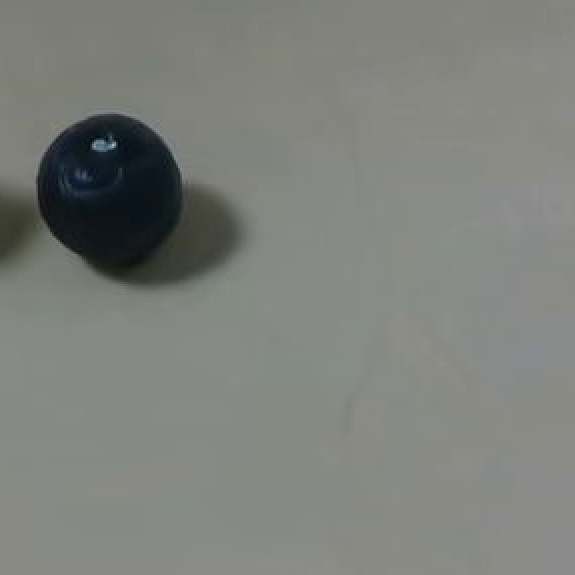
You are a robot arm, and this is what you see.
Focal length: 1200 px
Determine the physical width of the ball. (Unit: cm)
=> 6cm.
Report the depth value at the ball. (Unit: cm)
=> 47cm.
